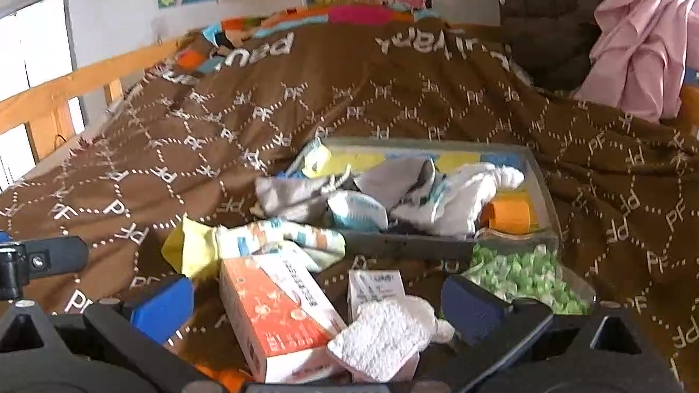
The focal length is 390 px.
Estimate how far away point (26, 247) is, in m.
0.141
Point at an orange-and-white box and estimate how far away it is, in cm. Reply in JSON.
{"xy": [284, 322], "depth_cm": 29.0}
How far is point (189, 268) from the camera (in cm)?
35.2
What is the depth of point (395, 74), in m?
0.733
